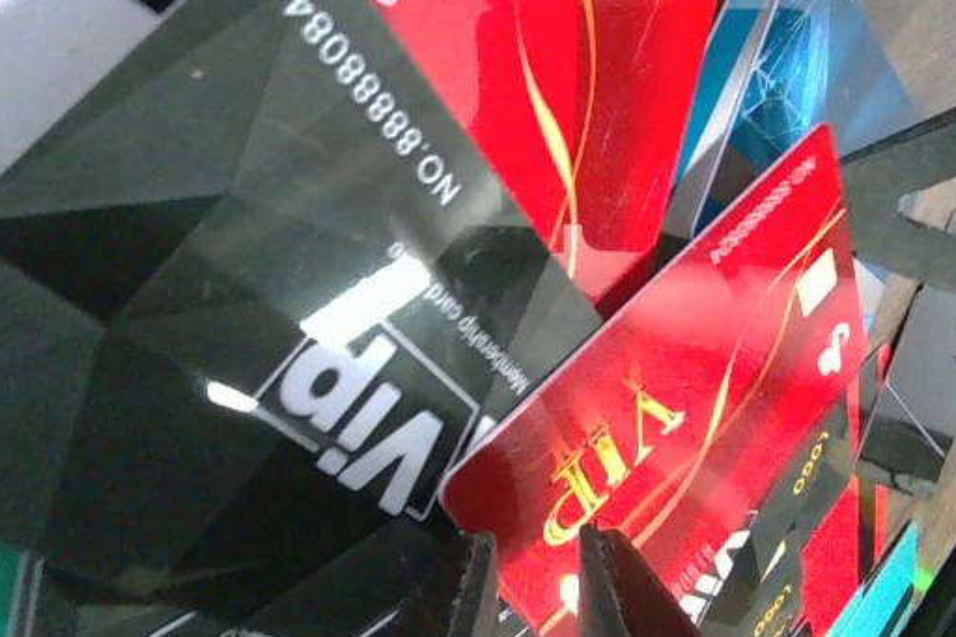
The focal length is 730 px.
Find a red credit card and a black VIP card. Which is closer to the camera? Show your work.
Red credit card: pixel (665, 430), depth ≈ 11.3 cm
Black VIP card: pixel (254, 292), depth ≈ 6.6 cm
Compare the depths: 6.6 < 11.3
Closer to the camera: black VIP card
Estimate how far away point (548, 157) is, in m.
0.087
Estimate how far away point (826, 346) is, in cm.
13.8
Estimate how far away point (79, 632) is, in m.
0.067
